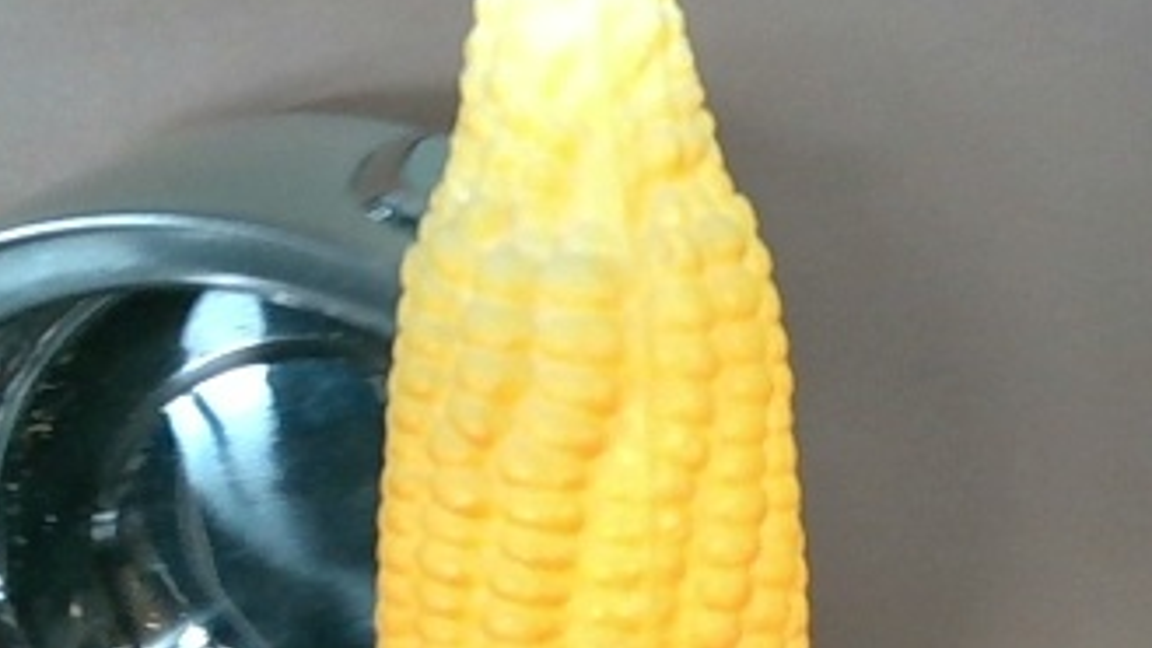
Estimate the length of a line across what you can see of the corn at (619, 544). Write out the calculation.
Actual size ≈ 4.1 cm
Endpoints: (379, 544), (800, 544)
Size in the image = 800 - 379 = 421 px
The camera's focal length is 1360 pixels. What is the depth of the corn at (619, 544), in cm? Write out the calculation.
Distance = focal length * actual size / size in the image = 1360 * 4.1 / 421 = 13.2 cm
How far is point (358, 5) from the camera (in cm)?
37.2
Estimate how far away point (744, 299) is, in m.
0.124
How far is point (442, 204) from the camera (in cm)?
12.7
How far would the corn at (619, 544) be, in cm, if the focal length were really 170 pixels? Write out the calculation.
Distance = focal length * actual size / size in the image = 170 * 4.1 / 421 = 1.7 cm
